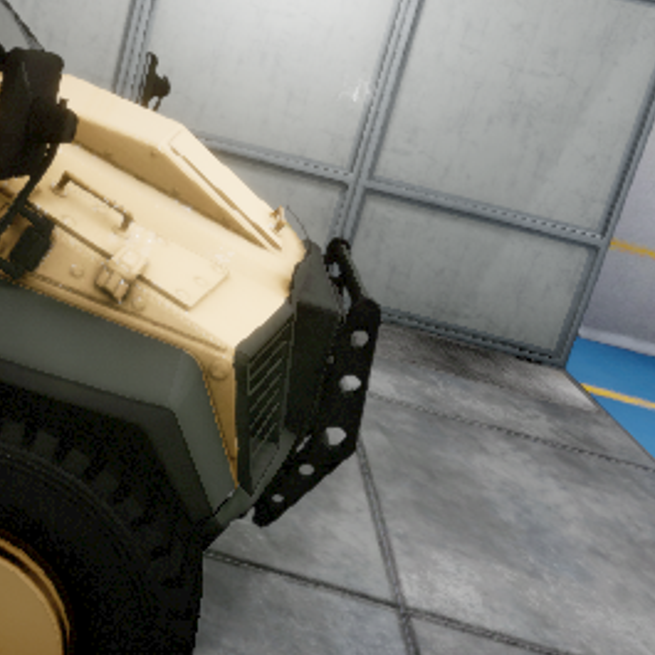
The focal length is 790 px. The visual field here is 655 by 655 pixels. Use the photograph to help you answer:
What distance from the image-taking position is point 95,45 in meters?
5.88

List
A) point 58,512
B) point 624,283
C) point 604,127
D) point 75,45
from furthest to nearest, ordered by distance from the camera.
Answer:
point 624,283 > point 604,127 > point 75,45 > point 58,512

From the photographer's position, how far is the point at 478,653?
126 inches

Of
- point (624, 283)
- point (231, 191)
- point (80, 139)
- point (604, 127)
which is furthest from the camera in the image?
point (624, 283)

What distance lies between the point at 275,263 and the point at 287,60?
13.6ft

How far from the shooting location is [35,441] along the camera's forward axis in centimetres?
162

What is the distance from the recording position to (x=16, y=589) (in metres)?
1.65

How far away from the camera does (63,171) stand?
2.00 meters

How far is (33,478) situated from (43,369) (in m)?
0.24

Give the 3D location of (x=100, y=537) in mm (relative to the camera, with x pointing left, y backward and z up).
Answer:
(485, -1690, -433)

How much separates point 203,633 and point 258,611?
0.84ft

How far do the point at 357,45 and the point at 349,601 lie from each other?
430 centimetres

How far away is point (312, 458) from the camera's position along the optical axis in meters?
2.59

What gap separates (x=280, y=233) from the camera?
2696 mm

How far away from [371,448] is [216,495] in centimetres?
269

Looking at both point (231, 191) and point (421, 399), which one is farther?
point (421, 399)

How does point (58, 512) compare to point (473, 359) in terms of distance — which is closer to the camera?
point (58, 512)

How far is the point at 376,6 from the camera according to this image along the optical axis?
19.7 feet

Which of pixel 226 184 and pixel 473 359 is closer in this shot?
pixel 226 184

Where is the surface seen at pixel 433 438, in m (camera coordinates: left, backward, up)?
(-0.54, -4.86, -0.59)

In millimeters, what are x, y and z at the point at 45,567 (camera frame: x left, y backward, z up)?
(615, -1725, -511)

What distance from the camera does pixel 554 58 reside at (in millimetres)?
6261

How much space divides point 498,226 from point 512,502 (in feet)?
9.29
